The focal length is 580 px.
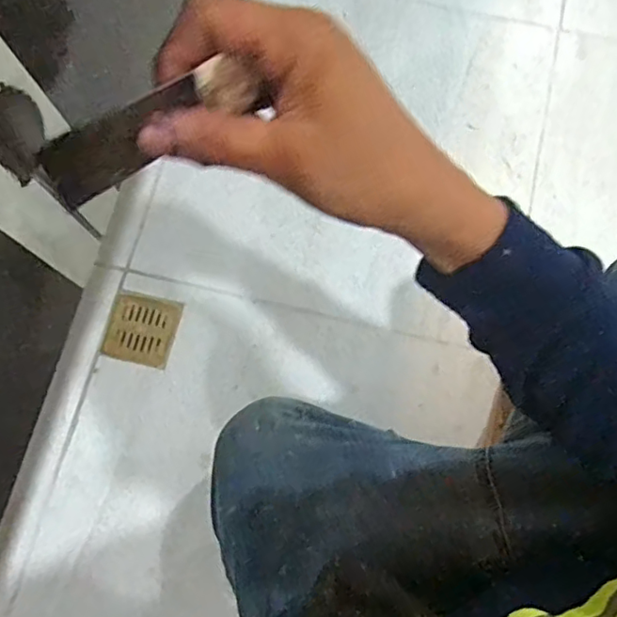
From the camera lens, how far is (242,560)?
0.567m

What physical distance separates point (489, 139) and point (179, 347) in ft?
1.965

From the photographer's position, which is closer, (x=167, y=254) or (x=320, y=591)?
(x=320, y=591)

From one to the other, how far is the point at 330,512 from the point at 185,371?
41.1cm

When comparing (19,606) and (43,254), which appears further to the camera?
(19,606)

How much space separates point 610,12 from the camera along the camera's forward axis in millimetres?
992

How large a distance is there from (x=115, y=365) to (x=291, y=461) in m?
0.408

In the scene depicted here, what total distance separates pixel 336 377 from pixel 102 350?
1.162 ft

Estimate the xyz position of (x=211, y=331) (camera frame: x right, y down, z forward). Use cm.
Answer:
(-14.7, 3.5, 88.7)

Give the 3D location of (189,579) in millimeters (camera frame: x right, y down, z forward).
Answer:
(-162, 371, 802)

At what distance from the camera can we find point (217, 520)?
622 mm

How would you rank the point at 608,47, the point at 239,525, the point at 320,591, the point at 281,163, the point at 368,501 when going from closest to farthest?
the point at 281,163 < the point at 320,591 < the point at 368,501 < the point at 239,525 < the point at 608,47

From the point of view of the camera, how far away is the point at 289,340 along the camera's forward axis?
877 millimetres

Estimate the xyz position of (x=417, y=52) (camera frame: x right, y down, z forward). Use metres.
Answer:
(0.189, -0.446, 1.010)

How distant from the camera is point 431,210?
258 mm

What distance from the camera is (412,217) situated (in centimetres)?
25.8

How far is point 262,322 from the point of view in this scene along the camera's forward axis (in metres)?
0.888

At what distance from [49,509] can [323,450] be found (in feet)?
1.593

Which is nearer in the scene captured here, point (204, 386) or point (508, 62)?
point (204, 386)

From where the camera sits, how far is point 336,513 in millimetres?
523

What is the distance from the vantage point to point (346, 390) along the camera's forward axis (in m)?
0.864

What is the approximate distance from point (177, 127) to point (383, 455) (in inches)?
14.64

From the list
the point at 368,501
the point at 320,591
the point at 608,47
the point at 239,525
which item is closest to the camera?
the point at 320,591
